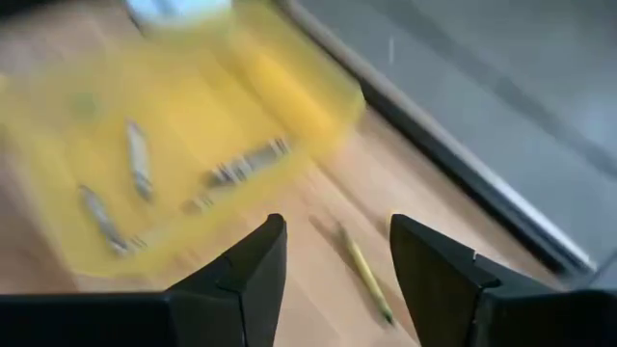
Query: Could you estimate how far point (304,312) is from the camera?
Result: around 253 mm
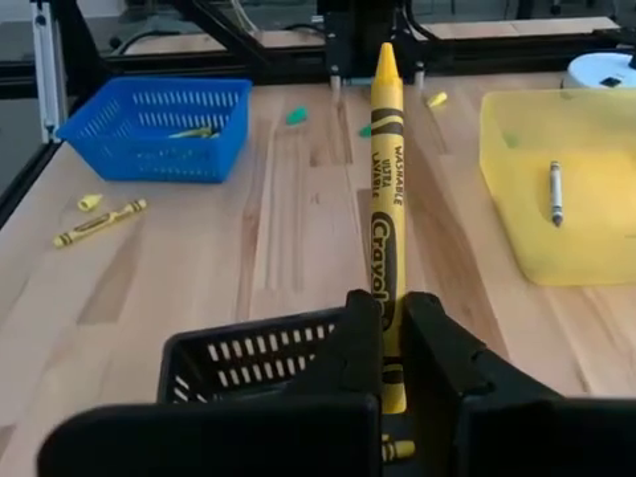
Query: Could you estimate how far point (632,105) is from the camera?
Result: around 386 mm
